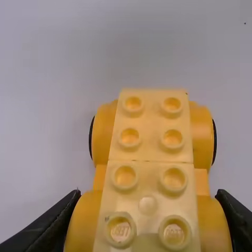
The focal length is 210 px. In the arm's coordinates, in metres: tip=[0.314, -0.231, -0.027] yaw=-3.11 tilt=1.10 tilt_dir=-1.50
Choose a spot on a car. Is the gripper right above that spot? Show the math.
Car: pixel (113, 126)
Spot straight below the gripper: (144, 202)
Error right in the image ≈ -0.010 m
Error up in the image ≈ 0.025 m
Image right, in the arm's axes = (cos(yaw), sin(yaw)) = (cos(-3.11), sin(-3.11)) = (-1.000, -0.032)
Image up, in the arm's axes = (-sin(yaw), cos(yaw)) = (0.032, -1.000)
Move = error right · image right + error up · image up = -0.010 · (-1.000, -0.032) + 0.025 · (0.032, -1.000) = (0.011, -0.025) m
Target = tip + move = (0.314, -0.231) + (0.011, -0.025) = (0.325, -0.256) m
Distance to move = √(0.011² + (-0.025)²) = 0.027 m
Lined up (within 0.02 m)? 0.027 ≥ 0.02, so no
